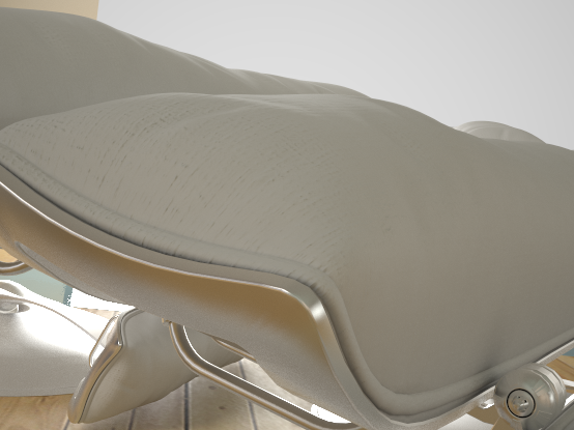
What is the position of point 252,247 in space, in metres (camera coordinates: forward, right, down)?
(0.21, -0.01, 0.01)

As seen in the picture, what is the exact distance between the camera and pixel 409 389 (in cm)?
25

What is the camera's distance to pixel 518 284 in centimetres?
34

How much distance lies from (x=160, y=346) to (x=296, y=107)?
0.94 meters

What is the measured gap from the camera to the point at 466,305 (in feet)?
0.94

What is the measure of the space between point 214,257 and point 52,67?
166mm

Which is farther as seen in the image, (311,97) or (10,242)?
(311,97)

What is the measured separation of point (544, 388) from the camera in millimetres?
303

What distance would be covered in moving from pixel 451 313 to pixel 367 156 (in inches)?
2.2

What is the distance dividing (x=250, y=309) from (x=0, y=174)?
81 mm

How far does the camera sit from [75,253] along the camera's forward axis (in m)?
0.23

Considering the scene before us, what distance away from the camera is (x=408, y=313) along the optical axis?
24cm

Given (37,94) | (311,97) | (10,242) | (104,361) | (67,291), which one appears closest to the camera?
(10,242)

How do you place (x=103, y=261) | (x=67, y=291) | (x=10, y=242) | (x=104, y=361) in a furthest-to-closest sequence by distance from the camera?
(x=67, y=291)
(x=104, y=361)
(x=10, y=242)
(x=103, y=261)

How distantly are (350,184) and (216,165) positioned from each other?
34mm

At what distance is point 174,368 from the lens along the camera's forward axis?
3.97 ft

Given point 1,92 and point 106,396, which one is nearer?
point 1,92

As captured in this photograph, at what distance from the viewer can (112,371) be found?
3.66ft

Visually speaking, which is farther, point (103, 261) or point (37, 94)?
point (37, 94)

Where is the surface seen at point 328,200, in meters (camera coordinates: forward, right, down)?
(0.22, 0.01, 0.00)

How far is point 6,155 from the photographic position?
25 centimetres

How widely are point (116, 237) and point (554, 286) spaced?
0.23 meters

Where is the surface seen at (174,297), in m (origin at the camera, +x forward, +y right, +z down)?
(0.22, -0.03, 0.02)
